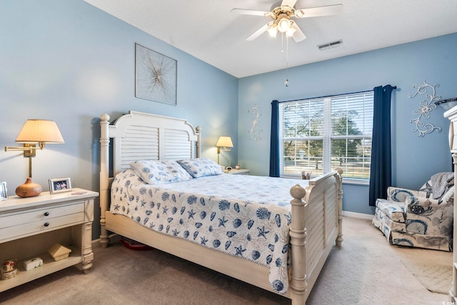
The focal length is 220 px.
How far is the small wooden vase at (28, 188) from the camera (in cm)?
180.6
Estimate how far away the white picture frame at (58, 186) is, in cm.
203.5
